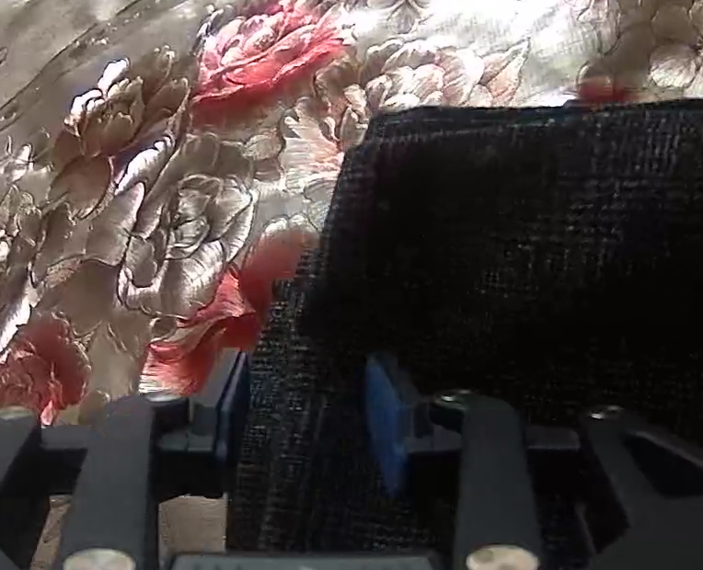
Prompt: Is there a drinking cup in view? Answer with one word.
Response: No

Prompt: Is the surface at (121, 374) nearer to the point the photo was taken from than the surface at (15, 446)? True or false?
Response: False

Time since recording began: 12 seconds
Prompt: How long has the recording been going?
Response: The recording has been going for 12 seconds.

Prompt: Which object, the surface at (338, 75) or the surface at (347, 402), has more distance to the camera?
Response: The surface at (338, 75)

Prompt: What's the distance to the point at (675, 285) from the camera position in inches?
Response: 5.3 inches

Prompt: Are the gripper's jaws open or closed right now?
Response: The gripper's jaws are open, with a gap between them.

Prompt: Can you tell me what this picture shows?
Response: A gripper with blue-tipped jaws is held over a dark woven fabric item lying on a shiny floral cloth with red and pale flowers.

